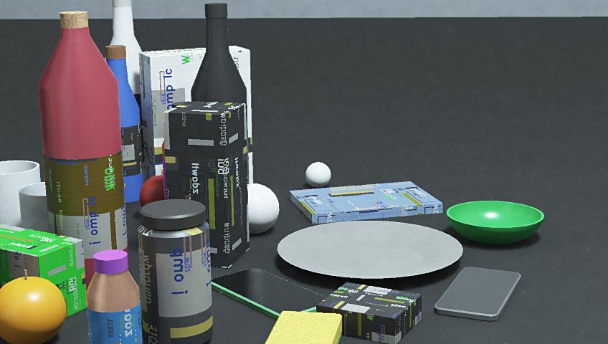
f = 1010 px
* **closest between the bottle at 82,143 and the jar at 175,272:** the jar
* **camera range to point 164,44:** 351 cm
* **the phone at 478,294 z-depth:** 110 cm
